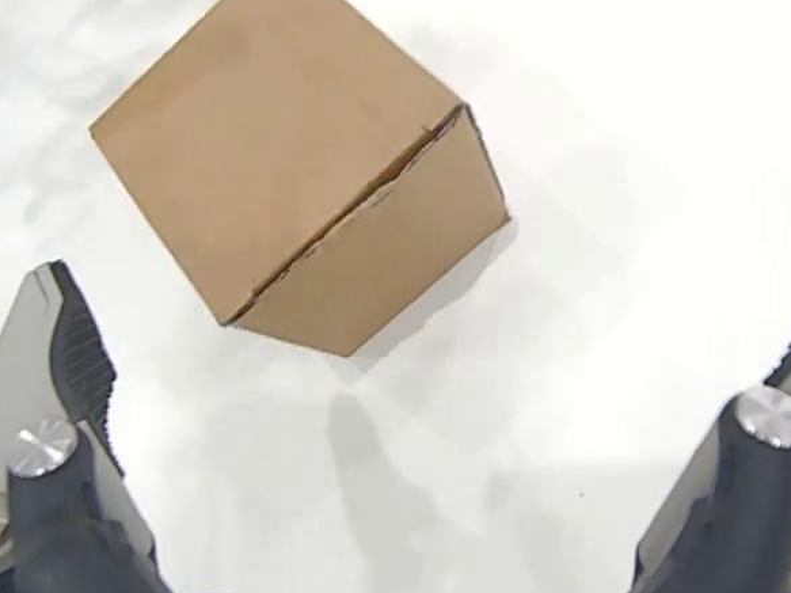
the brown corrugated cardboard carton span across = 4.3 in
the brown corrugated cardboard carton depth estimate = 6.8 in
